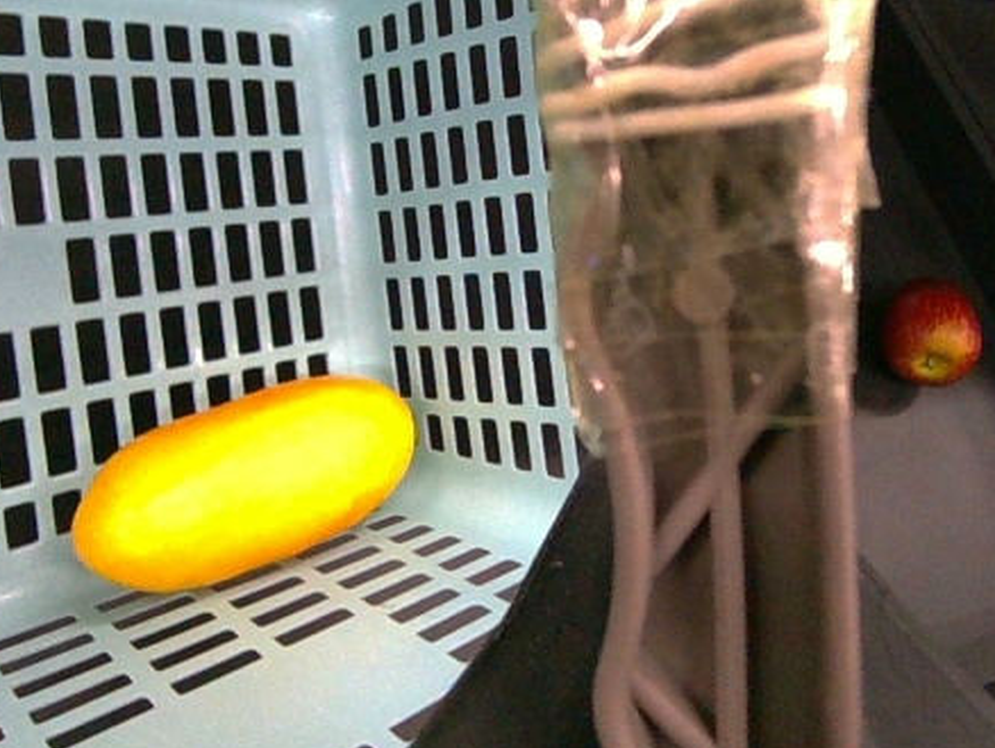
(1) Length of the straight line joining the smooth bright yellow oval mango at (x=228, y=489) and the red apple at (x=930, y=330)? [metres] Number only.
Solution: 0.581
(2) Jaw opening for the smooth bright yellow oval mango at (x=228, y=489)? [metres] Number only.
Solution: 0.054
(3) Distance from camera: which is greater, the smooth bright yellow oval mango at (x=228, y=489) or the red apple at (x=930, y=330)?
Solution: red apple
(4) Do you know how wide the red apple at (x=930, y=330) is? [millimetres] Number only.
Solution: 80
